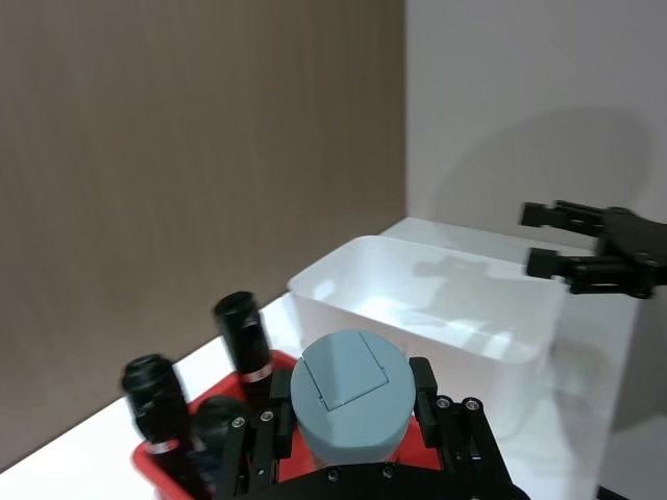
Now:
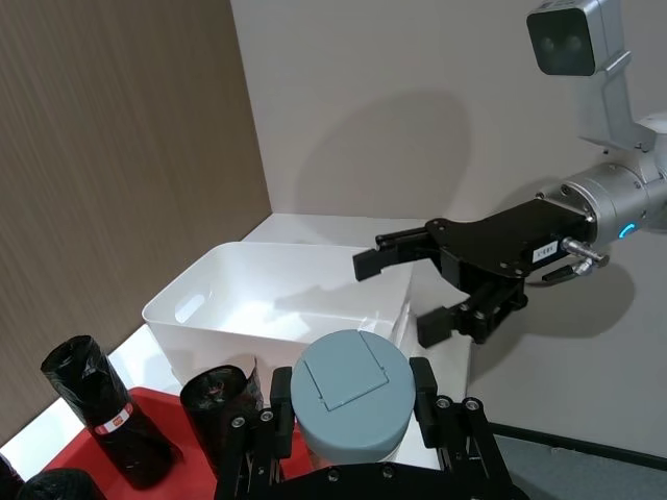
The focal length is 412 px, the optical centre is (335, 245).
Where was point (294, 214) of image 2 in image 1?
[429, 220]
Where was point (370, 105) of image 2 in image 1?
[534, 117]
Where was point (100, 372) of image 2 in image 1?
[256, 326]
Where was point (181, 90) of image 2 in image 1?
[347, 87]
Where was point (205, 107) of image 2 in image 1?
[365, 105]
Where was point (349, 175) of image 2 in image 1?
[496, 188]
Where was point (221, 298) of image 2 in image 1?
[354, 287]
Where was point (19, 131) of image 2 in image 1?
[217, 110]
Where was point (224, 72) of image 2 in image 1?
[387, 73]
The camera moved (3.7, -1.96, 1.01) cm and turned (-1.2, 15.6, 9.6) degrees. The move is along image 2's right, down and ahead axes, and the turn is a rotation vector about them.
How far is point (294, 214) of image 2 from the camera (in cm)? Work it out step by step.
Match in image 1: (429, 220)
Lens distortion: small
Corrected for the turn = (429, 220) rotated by (1.2, -15.6, -9.6) degrees = (310, 206)
Disparity in x = 310 − 294 = 16 px
Pixels from centre = 310 − 335 = -25 px
Depth = (focal length × move right − pixels from centre × move ahead) / disparity = (412 × 3.7 − (-25) × 1.01) / 16 = (1524.4 − (-25.25)) / 16 = 1549.65 / 16 = 96.9 cm
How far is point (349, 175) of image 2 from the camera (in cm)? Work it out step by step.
Match in image 1: (496, 188)
Lens distortion: small
Corrected for the turn = (496, 188) rotated by (1.2, -15.6, -9.6) degrees = (366, 167)
Disparity in x = 366 − 349 = 17 px
Pixels from centre = 366 − 335 = 31 px
Depth = (focal length × move right − pixels from centre × move ahead) / disparity = (412 × 3.7 − 31 × 1.01) / 17 = (1524.4 − 31.31) / 17 = 1493.09 / 17 = 87.8 cm
